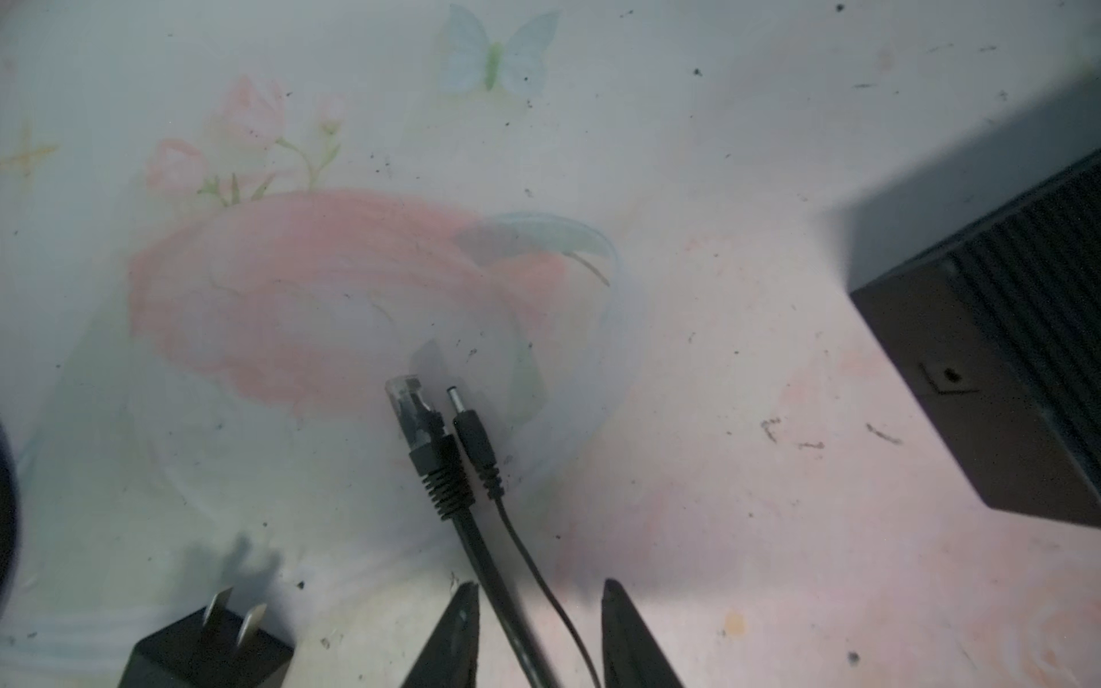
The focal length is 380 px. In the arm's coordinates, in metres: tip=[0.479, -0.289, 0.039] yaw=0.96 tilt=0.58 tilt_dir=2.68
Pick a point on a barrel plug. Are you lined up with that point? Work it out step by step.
Barrel plug: pixel (471, 426)
Where the gripper would land: (540, 557)
Error right in the image: about -0.022 m
Error up in the image: about 0.038 m
Image right, in the arm's axes = (cos(yaw), sin(yaw)) = (cos(0.96), sin(0.96)) = (0.574, 0.819)
Image up, in the arm's axes = (-sin(yaw), cos(yaw)) = (-0.819, 0.574)
Move = error right * image right + error up * image up = -0.022 * (0.574, 0.819) + 0.038 * (-0.819, 0.574) = (-0.044, 0.004) m
New position = tip + move = (0.479, -0.289) + (-0.044, 0.004) = (0.435, -0.285) m
Length of the move = sqrt((-0.044)^2 + 0.004^2) = 0.044 m
Lined up (within 0.02 m)? 0.044 >= 0.02, so no
